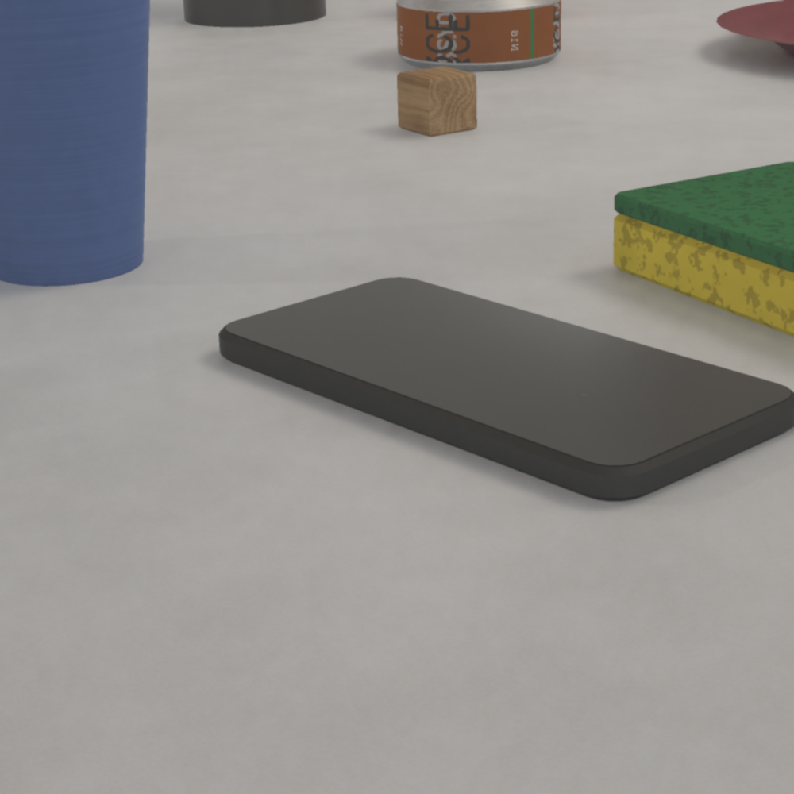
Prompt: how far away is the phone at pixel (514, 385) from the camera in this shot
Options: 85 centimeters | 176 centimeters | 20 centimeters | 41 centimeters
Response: 41 centimeters

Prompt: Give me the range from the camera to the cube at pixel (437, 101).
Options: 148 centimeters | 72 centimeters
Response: 72 centimeters

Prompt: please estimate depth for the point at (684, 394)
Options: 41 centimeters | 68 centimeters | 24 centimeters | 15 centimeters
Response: 41 centimeters

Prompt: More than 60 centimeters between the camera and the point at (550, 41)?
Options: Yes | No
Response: Yes

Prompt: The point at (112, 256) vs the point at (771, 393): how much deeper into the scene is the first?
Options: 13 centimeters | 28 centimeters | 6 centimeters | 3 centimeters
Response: 13 centimeters

